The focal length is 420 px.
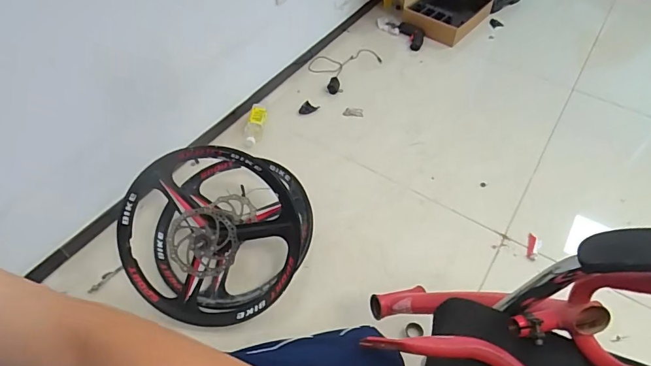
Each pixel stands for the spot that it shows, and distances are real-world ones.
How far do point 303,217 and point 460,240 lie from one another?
1.455ft

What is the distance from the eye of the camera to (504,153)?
136.3 centimetres

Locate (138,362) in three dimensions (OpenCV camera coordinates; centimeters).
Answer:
(-13.8, 13.2, 31.2)

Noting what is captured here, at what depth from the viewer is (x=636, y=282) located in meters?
0.445

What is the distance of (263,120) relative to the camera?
1.383 meters

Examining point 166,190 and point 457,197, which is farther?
point 457,197

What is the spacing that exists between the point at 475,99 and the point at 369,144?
0.487 m

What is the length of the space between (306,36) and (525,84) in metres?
0.854

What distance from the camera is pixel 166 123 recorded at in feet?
4.135

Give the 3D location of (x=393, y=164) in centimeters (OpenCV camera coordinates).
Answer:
(21.5, -5.9, 134.7)

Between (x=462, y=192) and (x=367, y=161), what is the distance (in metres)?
0.308

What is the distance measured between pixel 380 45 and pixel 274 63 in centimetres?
47.7

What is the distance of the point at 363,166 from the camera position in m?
1.348

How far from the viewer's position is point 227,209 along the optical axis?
1096mm

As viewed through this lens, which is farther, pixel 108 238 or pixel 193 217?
pixel 108 238

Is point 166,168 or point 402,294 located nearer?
point 402,294

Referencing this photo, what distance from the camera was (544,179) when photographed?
128.6 cm

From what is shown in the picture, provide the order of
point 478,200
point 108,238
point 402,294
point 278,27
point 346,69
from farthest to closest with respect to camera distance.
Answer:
point 346,69, point 278,27, point 478,200, point 108,238, point 402,294

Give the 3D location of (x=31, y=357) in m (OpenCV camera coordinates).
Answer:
(-0.193, 0.114, 0.278)

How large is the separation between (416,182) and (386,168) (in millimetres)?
105

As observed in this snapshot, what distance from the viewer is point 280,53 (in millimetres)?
1568

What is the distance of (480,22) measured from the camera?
1.876 metres

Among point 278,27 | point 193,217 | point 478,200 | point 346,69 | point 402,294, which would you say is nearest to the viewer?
point 402,294
